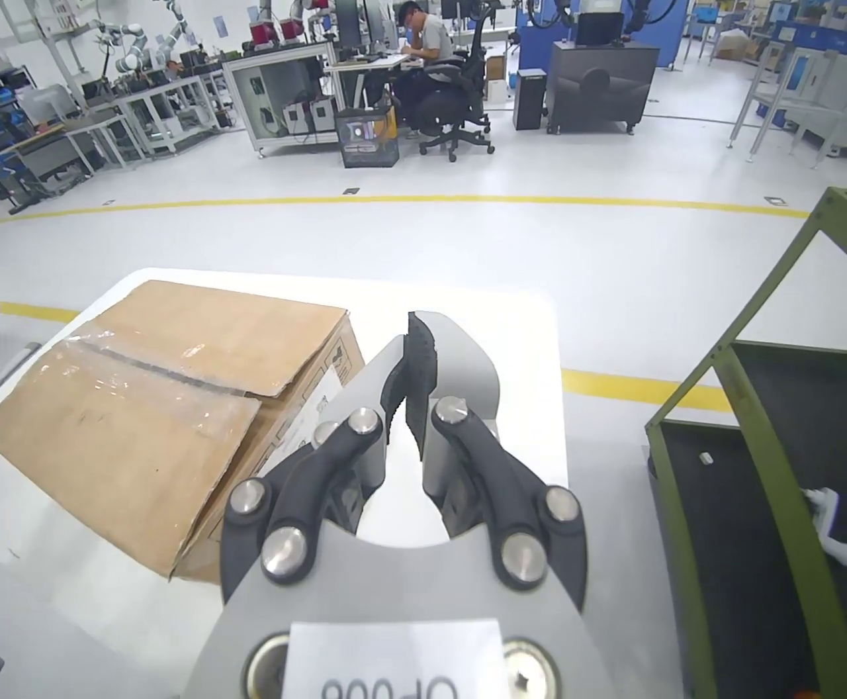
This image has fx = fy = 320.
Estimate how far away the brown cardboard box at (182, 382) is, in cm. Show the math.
Real size ≈ 24.1 cm
Endpoints: (86, 525), (242, 294)
Size in the image = √((242 - 86)² + (525 - 294)²) = 279 px
Distance from the camera = focal length × real size / size in the image = 320 × 24.1 / 279 = 27.6 cm
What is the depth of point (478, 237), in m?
1.836
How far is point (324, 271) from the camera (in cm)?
178.0
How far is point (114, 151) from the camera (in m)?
3.591
